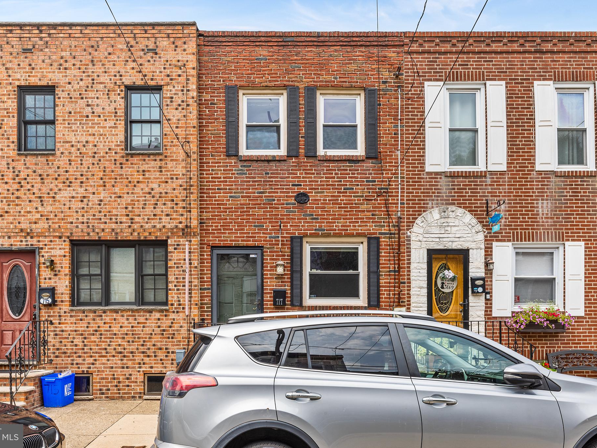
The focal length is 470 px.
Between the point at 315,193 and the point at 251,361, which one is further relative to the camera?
the point at 315,193

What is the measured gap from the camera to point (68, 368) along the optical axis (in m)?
8.53

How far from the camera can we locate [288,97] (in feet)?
30.1

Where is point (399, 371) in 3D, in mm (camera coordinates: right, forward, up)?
(882, 4169, -1287)

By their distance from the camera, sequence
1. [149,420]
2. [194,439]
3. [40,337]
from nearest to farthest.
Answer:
[194,439], [149,420], [40,337]

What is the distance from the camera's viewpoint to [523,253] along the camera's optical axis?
9273 mm

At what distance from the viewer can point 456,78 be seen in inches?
365

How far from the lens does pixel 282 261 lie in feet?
29.5

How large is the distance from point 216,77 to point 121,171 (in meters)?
2.56

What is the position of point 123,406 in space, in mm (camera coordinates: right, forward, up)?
(-3019, 8088, -3140)

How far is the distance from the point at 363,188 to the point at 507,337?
3839 millimetres

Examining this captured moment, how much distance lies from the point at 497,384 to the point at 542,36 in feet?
25.4

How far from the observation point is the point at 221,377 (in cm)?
399

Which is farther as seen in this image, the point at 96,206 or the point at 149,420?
the point at 96,206

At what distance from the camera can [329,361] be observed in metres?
4.18

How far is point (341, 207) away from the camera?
9.13 meters

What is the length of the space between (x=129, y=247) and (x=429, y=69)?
22.1 ft

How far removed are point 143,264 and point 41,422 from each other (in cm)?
435

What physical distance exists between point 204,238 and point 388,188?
3646 millimetres

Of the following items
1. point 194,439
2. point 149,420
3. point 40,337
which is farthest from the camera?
point 40,337

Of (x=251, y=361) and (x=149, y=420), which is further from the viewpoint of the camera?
(x=149, y=420)

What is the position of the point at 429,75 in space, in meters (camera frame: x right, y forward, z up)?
(2.55, 9.27, 2.88)

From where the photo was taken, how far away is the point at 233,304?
9072 millimetres
